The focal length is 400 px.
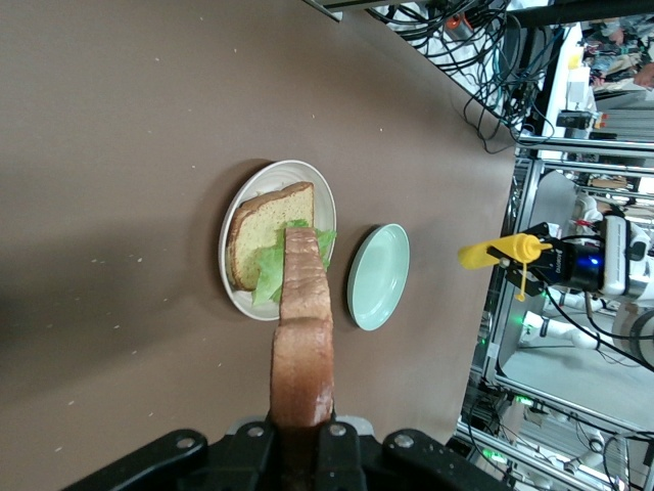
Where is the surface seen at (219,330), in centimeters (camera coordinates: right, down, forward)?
(-13.0, 9.4, 46.1)

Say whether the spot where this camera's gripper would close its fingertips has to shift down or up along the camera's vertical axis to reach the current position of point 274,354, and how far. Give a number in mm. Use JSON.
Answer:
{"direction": "up", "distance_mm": 29}

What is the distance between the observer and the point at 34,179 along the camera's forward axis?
0.927 feet

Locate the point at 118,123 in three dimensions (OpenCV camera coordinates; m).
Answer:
(-0.173, -0.103, 0.320)

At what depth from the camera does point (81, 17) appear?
0.28 m

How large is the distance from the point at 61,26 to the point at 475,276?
1.31m

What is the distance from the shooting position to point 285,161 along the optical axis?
44.6 cm

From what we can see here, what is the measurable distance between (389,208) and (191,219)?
0.42 m

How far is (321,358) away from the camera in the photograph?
125 mm

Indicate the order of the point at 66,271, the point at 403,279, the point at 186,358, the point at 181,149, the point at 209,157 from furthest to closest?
the point at 403,279 > the point at 186,358 > the point at 209,157 > the point at 181,149 > the point at 66,271

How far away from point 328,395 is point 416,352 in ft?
3.15

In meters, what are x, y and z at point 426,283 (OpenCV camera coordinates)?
(0.237, 0.083, 0.977)

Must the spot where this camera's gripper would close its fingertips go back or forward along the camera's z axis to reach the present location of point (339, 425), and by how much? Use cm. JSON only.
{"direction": "back", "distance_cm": 4.5}

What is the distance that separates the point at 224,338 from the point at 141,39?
12.42 inches

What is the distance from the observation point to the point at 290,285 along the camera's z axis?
158mm

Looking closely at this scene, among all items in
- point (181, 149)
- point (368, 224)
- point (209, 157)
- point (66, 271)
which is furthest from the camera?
point (368, 224)

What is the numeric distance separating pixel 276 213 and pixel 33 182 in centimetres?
23.3

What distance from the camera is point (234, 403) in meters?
0.51

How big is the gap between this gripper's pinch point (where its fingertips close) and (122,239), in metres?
0.26

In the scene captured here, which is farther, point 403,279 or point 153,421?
point 403,279

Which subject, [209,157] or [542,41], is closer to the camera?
[209,157]

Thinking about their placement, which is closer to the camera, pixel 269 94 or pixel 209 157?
pixel 209 157

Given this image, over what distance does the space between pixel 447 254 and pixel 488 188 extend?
33.4cm

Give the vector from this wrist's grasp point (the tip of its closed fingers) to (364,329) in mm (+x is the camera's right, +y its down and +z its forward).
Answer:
(75, 90, 595)

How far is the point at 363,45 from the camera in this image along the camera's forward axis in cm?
55.9

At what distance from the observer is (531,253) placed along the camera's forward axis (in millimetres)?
613

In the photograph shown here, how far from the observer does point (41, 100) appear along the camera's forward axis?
276 millimetres
